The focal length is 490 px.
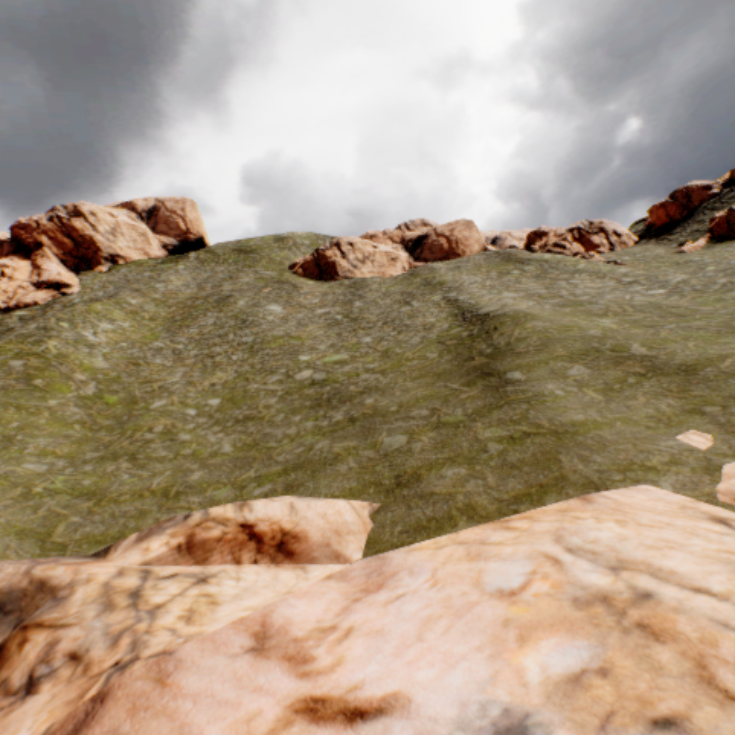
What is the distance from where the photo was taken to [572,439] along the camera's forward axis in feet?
51.4

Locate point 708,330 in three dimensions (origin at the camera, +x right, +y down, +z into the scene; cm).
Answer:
(1657, -182, 2256)

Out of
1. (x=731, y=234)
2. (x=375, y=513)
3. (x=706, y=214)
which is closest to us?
(x=375, y=513)

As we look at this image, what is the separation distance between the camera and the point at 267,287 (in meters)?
56.8

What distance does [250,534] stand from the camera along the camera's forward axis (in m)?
13.6

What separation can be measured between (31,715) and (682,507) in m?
9.68

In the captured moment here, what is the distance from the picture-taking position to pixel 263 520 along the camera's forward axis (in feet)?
45.6

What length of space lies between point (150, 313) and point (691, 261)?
50687mm

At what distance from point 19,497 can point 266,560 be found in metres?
13.8

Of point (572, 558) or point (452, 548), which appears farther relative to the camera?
point (452, 548)

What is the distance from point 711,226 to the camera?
45.0 m

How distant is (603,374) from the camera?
20.3 m

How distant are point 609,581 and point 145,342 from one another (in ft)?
141

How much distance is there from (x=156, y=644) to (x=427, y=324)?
2903 cm

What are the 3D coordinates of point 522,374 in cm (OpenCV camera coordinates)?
(717, 30, 2204)

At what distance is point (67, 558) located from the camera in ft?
44.4

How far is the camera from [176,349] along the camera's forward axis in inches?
1589

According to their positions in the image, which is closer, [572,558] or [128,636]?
[572,558]

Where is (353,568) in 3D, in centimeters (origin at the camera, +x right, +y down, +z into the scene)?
(-12, 194, 484)

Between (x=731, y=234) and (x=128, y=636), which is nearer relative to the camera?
(x=128, y=636)

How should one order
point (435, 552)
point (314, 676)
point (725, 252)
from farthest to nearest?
1. point (725, 252)
2. point (435, 552)
3. point (314, 676)

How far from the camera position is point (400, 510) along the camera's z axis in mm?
15475

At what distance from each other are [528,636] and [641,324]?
2667 centimetres
